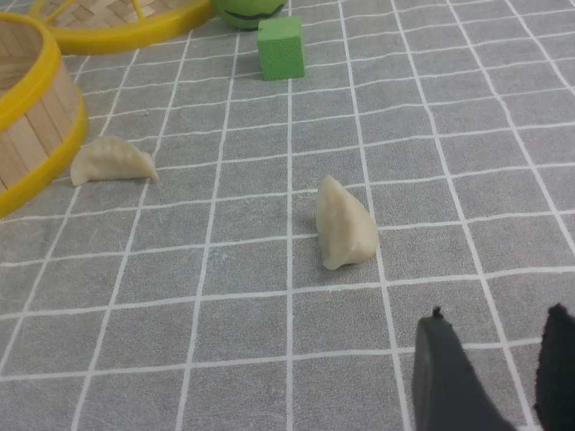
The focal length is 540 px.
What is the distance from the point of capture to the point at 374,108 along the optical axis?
39.5cm

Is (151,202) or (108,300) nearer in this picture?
(108,300)

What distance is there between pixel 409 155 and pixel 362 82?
9.9 cm

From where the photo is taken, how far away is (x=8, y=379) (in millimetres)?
266

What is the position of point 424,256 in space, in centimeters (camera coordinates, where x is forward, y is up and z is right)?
(28.6, -2.2, 7.2)

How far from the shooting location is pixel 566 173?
0.32m

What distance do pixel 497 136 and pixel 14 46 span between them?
1.267 feet

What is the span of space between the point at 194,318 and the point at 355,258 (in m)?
0.09

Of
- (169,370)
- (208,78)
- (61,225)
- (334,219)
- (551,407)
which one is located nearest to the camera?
(551,407)

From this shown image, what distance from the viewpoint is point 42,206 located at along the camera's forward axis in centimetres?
36.3

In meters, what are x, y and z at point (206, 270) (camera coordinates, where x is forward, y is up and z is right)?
(0.301, -0.031, -0.045)

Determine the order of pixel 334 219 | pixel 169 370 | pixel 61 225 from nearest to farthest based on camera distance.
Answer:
1. pixel 169 370
2. pixel 334 219
3. pixel 61 225

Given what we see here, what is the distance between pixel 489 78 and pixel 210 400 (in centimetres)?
30.4

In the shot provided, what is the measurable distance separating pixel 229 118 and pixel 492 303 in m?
0.24

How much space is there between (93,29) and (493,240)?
42.5 centimetres

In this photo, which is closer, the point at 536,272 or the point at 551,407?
the point at 551,407

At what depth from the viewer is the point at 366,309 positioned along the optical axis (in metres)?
0.27

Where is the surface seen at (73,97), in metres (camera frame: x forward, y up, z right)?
(0.415, 0.090, -0.163)

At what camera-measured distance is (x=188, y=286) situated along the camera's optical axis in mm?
293

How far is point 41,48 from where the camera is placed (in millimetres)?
426

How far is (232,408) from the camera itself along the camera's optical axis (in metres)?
0.24

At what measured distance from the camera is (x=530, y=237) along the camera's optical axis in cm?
28.7
